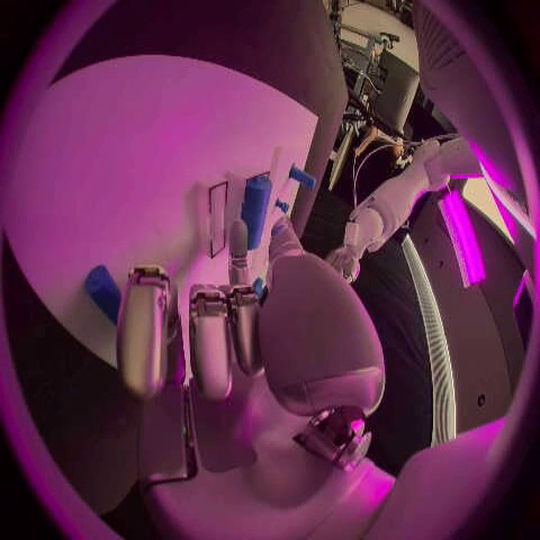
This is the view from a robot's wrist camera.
<question>Let me know the depth of point [150, 242]. I need it in mm.</question>
<answer>80</answer>
<question>Depth reading at point [138, 208]? I need it in mm.</question>
<answer>64</answer>
<question>dist point [341, 152] to point [196, 237]? I need it in mm.</question>
<answer>1858</answer>
<question>Tell me the distance from the viewpoint to point [279, 180]. I need it in mm.</question>
<answer>211</answer>
<question>Please report the distance between the lens and point [251, 168]. I need it in mm.</question>
<answer>142</answer>
<question>What is the range offset of point [341, 152] behind point [303, 117]? I need it in mm.</question>
<answer>1196</answer>
<question>What's the depth to point [196, 237]? I need it in mm.</question>
<answer>118</answer>
